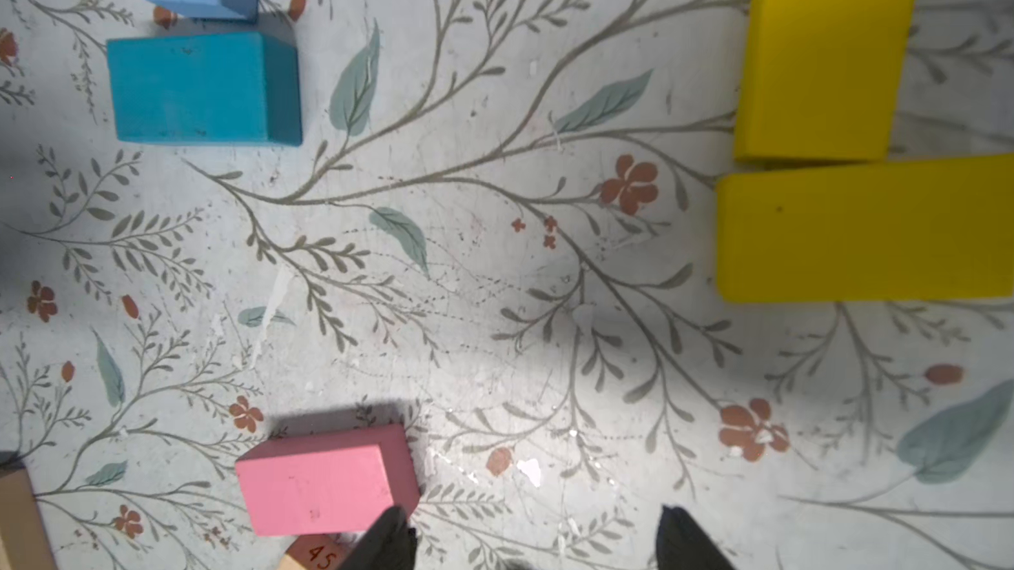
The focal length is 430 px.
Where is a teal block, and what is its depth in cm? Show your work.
Pixel: (202, 90)
Opposite edges: (112, 98), (299, 86)
Size in the image = sqrt((299 - 112)**2 + (98 - 86)**2) = 187 px
Physical size ~ 6.2 cm
Distance from the camera = focal length * physical size / size in the image = 430 * 6.2 / 187 = 14.3 cm
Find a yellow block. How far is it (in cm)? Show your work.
Pixel: (903, 230)
Opposite edges: (868, 165), (876, 299)
Size in the image = sqrt((876 - 868)**2 + (299 - 165)**2) = 134 px
Physical size ~ 2.9 cm
Distance from the camera = focal length * physical size / size in the image = 430 * 2.9 / 134 = 9.3 cm
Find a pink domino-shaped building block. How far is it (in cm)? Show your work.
Pixel: (322, 482)
Opposite edges: (242, 494), (414, 473)
Size in the image = sqrt((414 - 242)**2 + (494 - 473)**2) = 173 px
Physical size ~ 6.3 cm
Distance from the camera = focal length * physical size / size in the image = 430 * 6.3 / 173 = 15.7 cm
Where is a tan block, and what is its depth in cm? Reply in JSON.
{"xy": [314, 555], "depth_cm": 16.2}
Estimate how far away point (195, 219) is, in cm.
16.0
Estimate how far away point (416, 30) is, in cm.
13.2
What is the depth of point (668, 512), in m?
0.091
